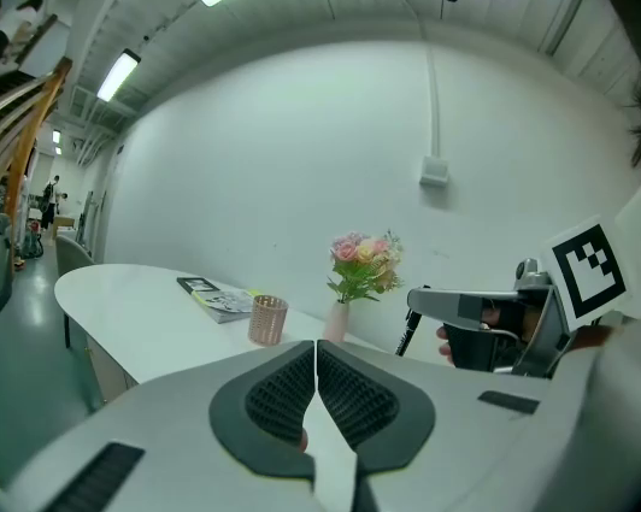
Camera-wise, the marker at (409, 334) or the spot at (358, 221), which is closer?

The marker at (409, 334) is nearer.

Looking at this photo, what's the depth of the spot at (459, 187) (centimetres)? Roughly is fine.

I'd estimate 53 centimetres.

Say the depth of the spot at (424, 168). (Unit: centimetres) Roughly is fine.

Its depth is about 53 centimetres.

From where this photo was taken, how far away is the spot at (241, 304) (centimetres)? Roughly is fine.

It's 56 centimetres away.

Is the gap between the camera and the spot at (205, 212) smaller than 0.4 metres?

no

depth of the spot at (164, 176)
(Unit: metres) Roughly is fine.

Looks like 1.08 metres.

